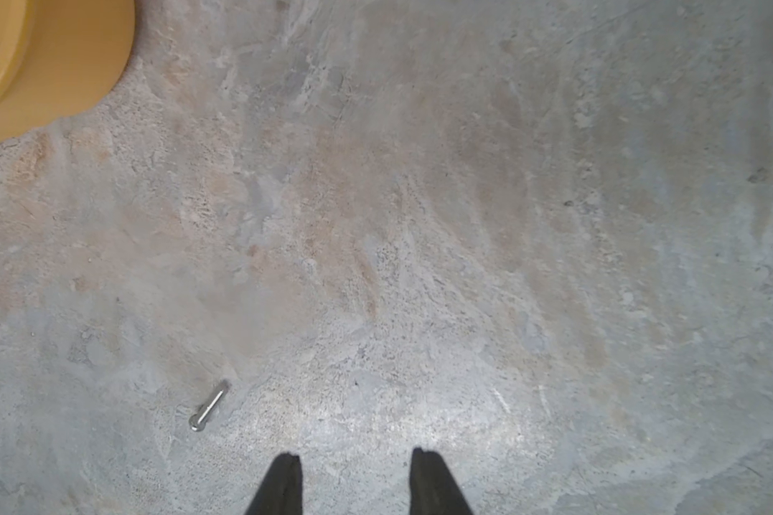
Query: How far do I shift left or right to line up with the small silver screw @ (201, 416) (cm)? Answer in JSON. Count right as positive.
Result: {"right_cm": -7.1}
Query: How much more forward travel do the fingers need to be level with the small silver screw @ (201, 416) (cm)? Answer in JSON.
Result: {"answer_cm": 9.0}
